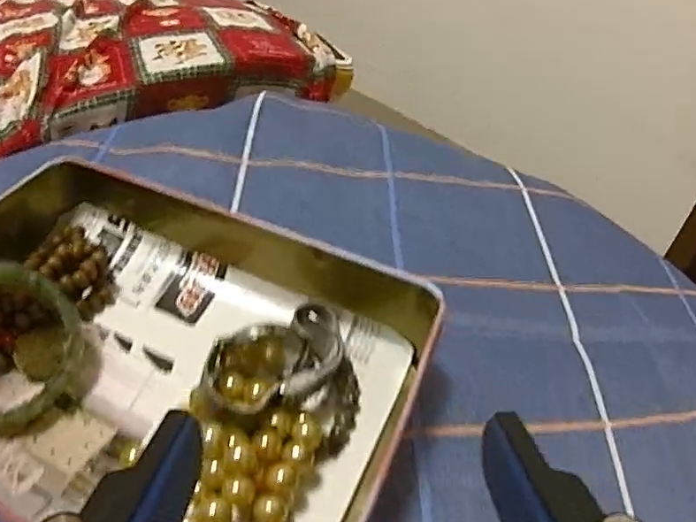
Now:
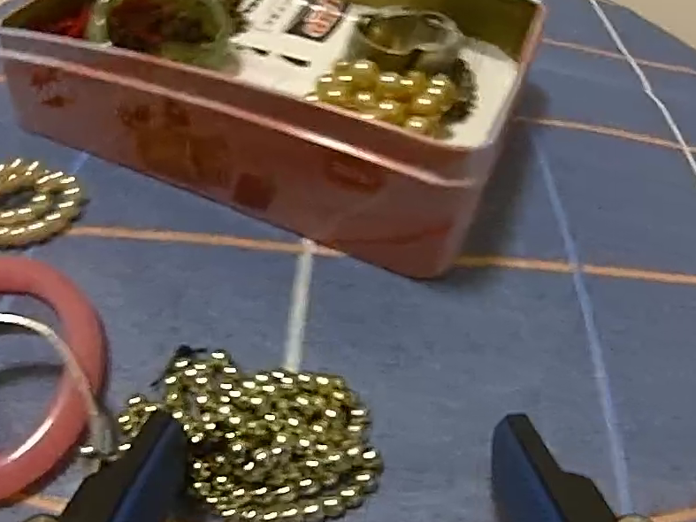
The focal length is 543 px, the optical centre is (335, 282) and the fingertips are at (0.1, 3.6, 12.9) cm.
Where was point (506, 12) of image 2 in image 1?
[400, 294]
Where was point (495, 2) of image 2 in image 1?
[387, 285]
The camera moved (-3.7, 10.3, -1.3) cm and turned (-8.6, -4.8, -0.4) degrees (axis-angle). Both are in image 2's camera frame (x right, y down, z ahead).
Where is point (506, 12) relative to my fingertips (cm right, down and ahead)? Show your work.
Same point in image 1: (400, 294)
Lens distortion: too large to triangulate
Depth: about 22.8 cm
Right of the camera: about 8.2 cm
Down from the camera: about -13.0 cm
Offset = (right, down, depth) - fingertips = (8.2, -13.0, 22.8) - (0.1, 3.6, 12.9) = (8.1, -16.6, 9.9) cm
Is that point where the fingertips would close? no
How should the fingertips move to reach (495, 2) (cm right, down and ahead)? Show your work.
Same point in image 1: (387, 285)
Lens distortion: too large to triangulate
Depth: about 22.6 cm
Right of the camera: about 7.6 cm
Down from the camera: about -13.4 cm
Offset = (right, down, depth) - fingertips = (7.6, -13.4, 22.6) - (0.1, 3.6, 12.9) = (7.5, -17.0, 9.7) cm
Is that point where the fingertips would close? no
